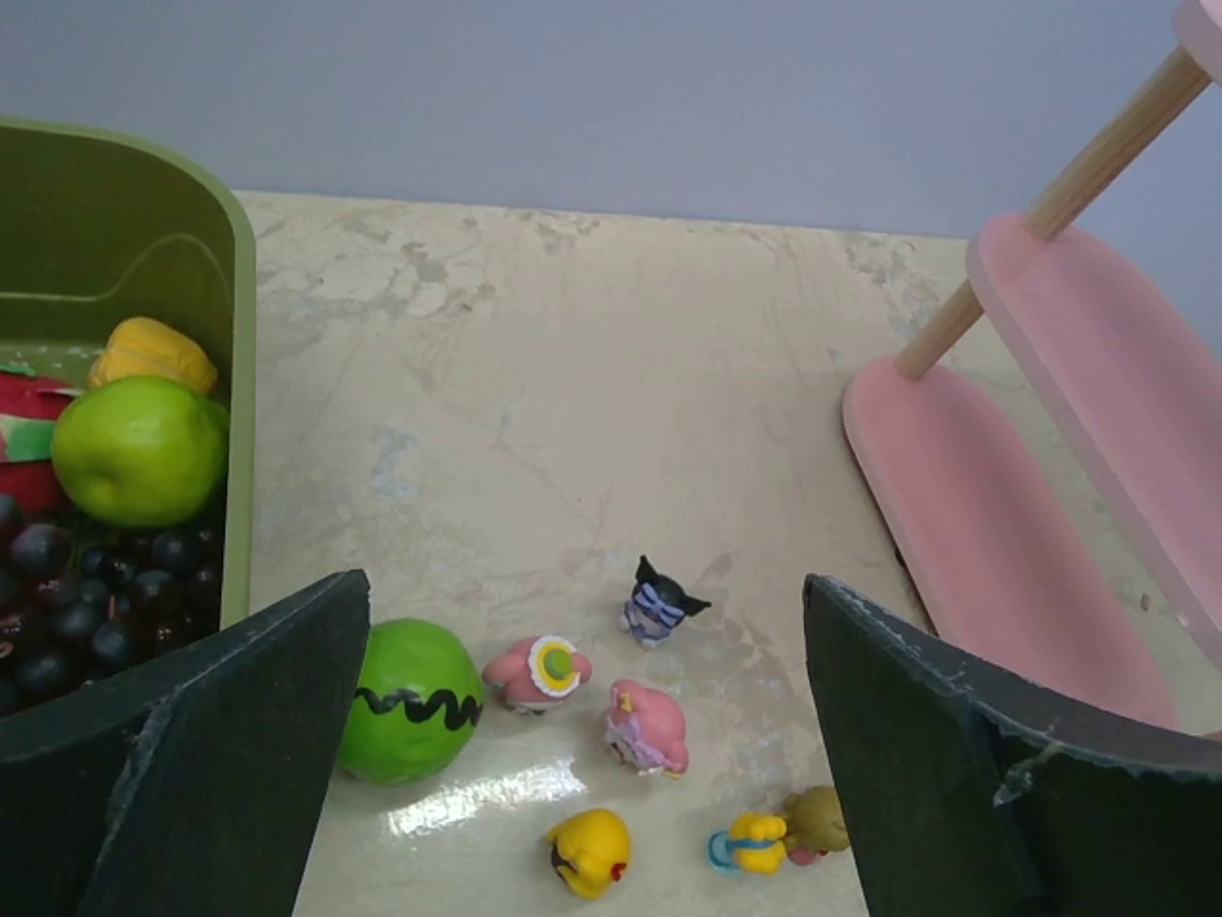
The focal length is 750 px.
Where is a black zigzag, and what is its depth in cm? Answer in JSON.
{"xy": [417, 707], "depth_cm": 34.4}
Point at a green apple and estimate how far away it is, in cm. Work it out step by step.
Pixel: (142, 440)
Edges: (140, 377), (140, 526)
Size in pixels = 526 - 377 = 149 px
Real size: about 6.9 cm
Distance from the camera = focal length * real size / size in pixels = 750 * 6.9 / 149 = 34.7 cm
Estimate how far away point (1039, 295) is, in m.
0.497
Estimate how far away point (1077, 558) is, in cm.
61.1
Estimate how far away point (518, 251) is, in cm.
64.8
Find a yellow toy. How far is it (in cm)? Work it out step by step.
Pixel: (592, 845)
Edges: (571, 818), (613, 882)
Size in pixels = sqrt((613 - 571)^2 + (882 - 818)^2) = 77 px
Real size: about 3.6 cm
Distance from the camera = focal length * real size / size in pixels = 750 * 3.6 / 77 = 35.1 cm
